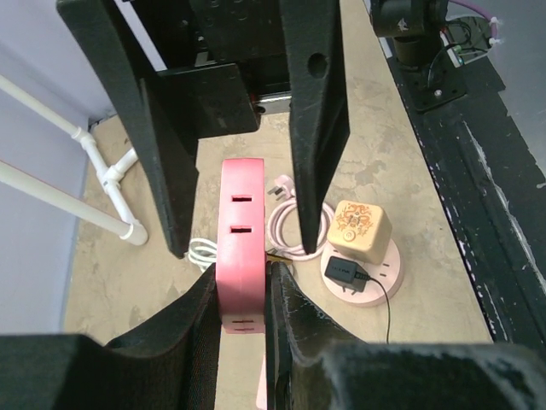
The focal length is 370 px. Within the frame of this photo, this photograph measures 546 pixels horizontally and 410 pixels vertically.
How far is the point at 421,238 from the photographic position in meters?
0.466

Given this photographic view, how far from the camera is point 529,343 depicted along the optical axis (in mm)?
373

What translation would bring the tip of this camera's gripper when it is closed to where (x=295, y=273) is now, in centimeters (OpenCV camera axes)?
(4.1, 7.3, 37.7)

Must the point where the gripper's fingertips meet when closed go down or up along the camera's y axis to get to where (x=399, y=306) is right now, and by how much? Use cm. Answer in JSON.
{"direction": "down", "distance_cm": 9.8}

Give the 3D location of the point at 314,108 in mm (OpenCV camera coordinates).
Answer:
(17, -39, 148)

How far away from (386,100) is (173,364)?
58.2 cm

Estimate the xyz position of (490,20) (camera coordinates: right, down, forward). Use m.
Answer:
(0.316, -0.267, 0.532)

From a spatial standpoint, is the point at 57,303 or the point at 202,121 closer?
the point at 202,121

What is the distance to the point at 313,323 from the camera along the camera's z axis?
0.085m

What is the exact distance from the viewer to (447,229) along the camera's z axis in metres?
0.456

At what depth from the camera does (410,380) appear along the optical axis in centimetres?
3.2

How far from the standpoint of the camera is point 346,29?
0.672 m

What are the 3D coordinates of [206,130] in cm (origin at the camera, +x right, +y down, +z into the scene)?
(-3.8, -4.3, 21.3)

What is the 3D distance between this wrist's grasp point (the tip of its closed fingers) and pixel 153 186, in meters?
0.062

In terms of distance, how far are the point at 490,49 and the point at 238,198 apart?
545 millimetres

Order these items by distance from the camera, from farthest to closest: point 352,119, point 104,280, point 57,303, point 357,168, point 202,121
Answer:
point 57,303 → point 104,280 → point 352,119 → point 357,168 → point 202,121

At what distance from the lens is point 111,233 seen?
2.441 feet

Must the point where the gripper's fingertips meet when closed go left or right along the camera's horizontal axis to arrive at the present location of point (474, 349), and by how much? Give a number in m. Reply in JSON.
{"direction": "right", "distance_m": 0.028}

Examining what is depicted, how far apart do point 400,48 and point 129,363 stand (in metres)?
0.577

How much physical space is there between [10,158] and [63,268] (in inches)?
9.97

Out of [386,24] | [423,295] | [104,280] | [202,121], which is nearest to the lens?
[202,121]

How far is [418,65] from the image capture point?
53.7cm

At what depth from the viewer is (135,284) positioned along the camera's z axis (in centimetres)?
65.8

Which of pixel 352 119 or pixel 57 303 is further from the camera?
pixel 57 303

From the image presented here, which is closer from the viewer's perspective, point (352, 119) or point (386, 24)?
point (386, 24)

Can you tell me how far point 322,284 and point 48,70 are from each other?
81.5 centimetres

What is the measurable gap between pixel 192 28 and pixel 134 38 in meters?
0.029
